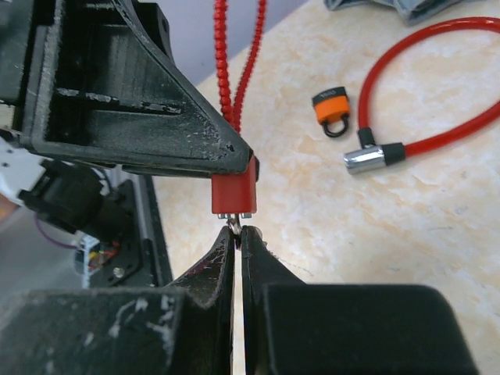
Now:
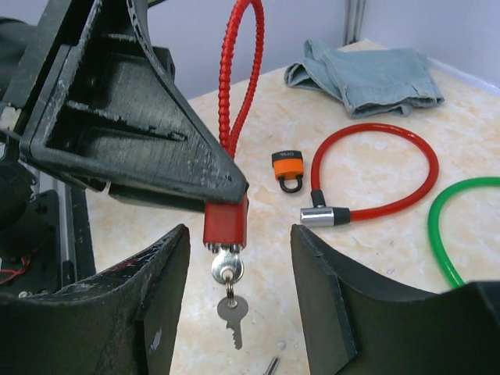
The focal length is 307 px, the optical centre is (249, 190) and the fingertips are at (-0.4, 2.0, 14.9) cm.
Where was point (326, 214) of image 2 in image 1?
[374, 155]
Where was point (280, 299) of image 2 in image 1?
[330, 255]
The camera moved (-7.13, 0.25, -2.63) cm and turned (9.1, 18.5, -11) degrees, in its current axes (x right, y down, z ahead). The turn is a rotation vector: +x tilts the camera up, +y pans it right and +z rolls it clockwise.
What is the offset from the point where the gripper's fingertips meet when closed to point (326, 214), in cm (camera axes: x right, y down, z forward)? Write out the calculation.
Same point in image 1: (374, 155)
Lens distortion: small
Without the rotation = (374, 155) rotated by (-9.1, -18.5, 11) degrees = (268, 218)
Parallax in x = 268 - 326 = -58 px
Pixels from centre = 268 - 249 = 19 px
Depth = (focal length · move right - pixels from centre · move ahead) / parallax = (307 · (-7.13) - 19 · (-2.63)) / (-58) = (-2188.91 - (-49.97)) / (-58) = -2138.94 / (-58) = 36.9 cm
Right of the camera = (x - centre x) · depth / focal length = (326 - 249) · 36.9 / 307 = 9.3 cm
Down from the camera = (y - centre y) · depth / focal length = (214 - 190) · 36.9 / 307 = 2.9 cm
From the fingertips = (right, down, depth) - fingertips = (9.3, 2.9, 36.9) - (-0.4, 2.0, 14.9) = (9.7, 0.9, 22.0) cm
Between the fingers? no
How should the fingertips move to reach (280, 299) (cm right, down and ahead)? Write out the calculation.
Same point in image 1: (330, 255)
Lens distortion: small
Without the rotation = (330, 255) rotated by (-9.1, -18.5, 11) degrees = (212, 311)
Parallax in x = 212 - 280 = -68 px
Pixels from centre = 212 - 249 = -37 px
Depth = (focal length · move right - pixels from centre · move ahead) / parallax = (307 · (-7.13) - (-37) · (-2.63)) / (-68) = (-2188.91 - 97.31) / (-68) = -2286.22 / (-68) = 33.6 cm
Right of the camera = (x - centre x) · depth / focal length = (280 - 249) · 33.6 / 307 = 3.4 cm
Down from the camera = (y - centre y) · depth / focal length = (299 - 190) · 33.6 / 307 = 11.9 cm
From the fingertips = (right, down, depth) - fingertips = (3.4, 11.9, 33.6) - (-0.4, 2.0, 14.9) = (3.8, 9.9, 18.7) cm
Between the fingers? no
